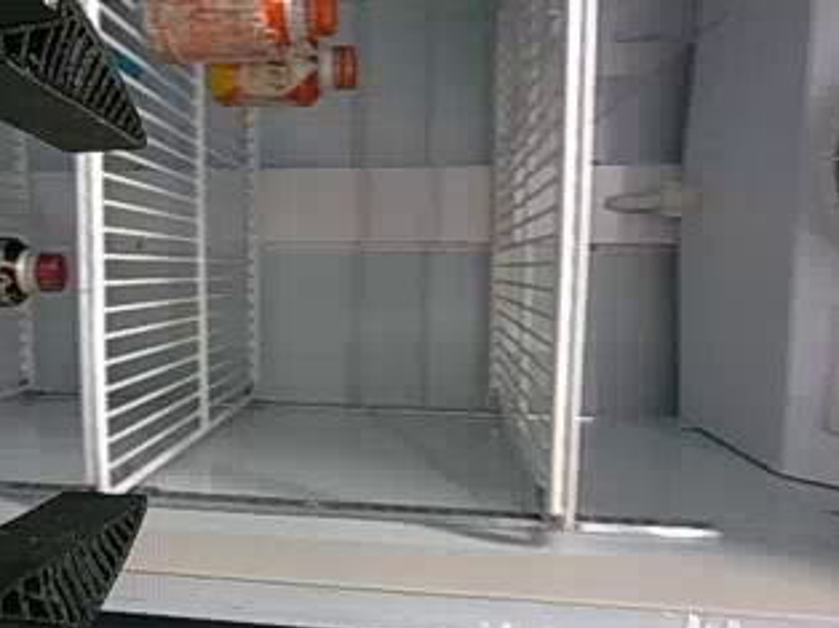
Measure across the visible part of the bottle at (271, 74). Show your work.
Real size ≈ 12.9 cm
Opposite edges: (209, 74), (356, 74)
Apparent size = 356 − 209 = 147 px
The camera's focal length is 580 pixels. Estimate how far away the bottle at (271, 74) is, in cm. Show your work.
Depth = focal length × real size ÷ apparent size = 580 × 12.9 ÷ 147 = 50.9 cm
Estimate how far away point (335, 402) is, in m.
0.697
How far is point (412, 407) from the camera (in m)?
0.661
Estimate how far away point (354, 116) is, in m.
0.667
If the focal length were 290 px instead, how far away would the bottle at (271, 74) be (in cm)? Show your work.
Depth = focal length × real size ÷ apparent size = 290 × 12.9 ÷ 147 = 25.4 cm
